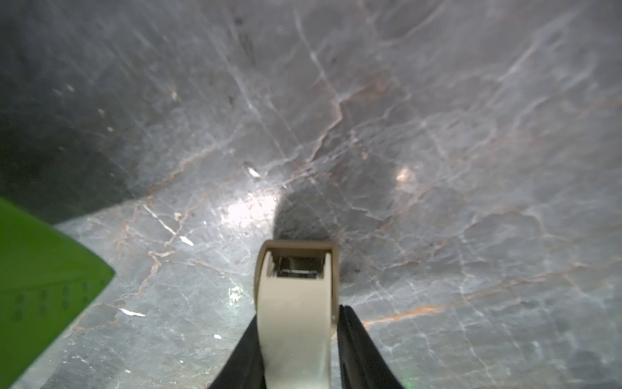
What is the depth value of the surface at 479,194 (cm)? Format: JSON -> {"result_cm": 6.9}
the depth at the surface at 81,228 (cm)? Format: JSON -> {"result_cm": 10.0}
From the camera's point of view, which is nearer: the surface at 151,363 or the surface at 191,212? Format: JSON -> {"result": "surface at 191,212"}
How much distance lies between the surface at 151,363 and the surface at 239,226, point to point (cm)? Format: JSON -> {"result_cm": 17.3}
From the camera, how far is the surface at 76,176 (cm)? Format: JSON -> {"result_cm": 8.5}
How far into the scene is the surface at 489,272, counting from the camera (cm)? Format: JSON -> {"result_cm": 8.5}
